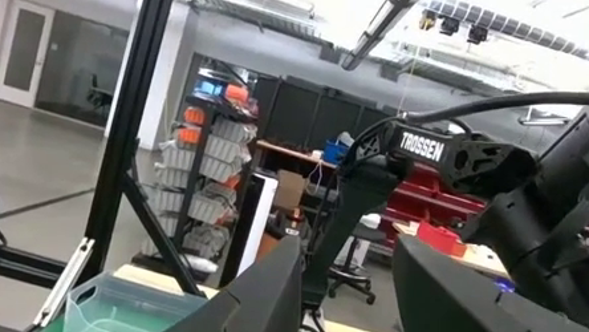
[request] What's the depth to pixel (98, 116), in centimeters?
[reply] 487.0 centimeters
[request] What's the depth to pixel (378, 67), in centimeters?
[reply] 493.2 centimeters
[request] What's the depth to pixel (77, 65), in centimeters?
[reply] 482.3 centimeters
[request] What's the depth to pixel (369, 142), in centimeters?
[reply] 57.3 centimeters
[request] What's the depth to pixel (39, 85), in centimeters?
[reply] 480.8 centimeters
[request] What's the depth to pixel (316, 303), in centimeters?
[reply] 73.5 centimeters
